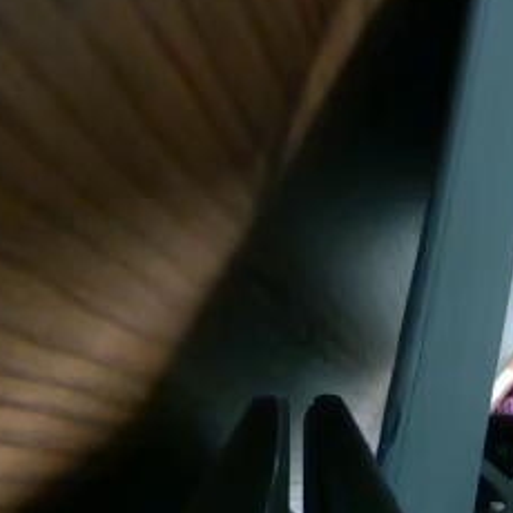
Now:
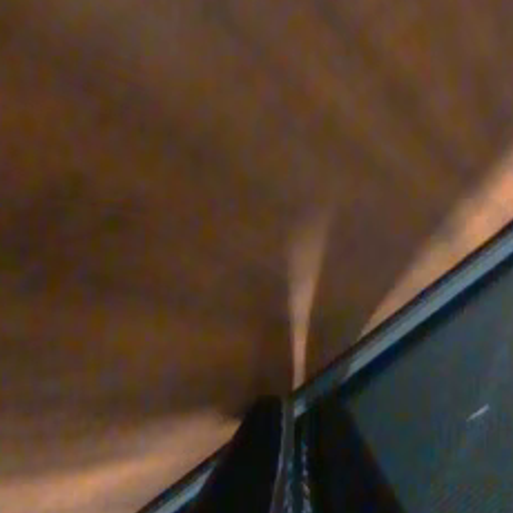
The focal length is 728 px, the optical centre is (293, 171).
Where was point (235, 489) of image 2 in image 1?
on the gripper
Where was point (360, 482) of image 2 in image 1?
on the gripper
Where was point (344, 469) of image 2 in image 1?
on the gripper
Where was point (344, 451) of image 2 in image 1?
on the gripper
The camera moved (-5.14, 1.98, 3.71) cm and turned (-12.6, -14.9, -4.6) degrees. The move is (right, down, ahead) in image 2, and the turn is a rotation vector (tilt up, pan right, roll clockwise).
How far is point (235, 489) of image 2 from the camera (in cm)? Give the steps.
Match in image 1: it moves with the camera, so can't triangulate
Depth by eye ≈ 6.6 cm
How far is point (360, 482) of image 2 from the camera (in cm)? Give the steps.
Match in image 1: it moves with the camera, so can't triangulate
Depth by eye ≈ 6.8 cm
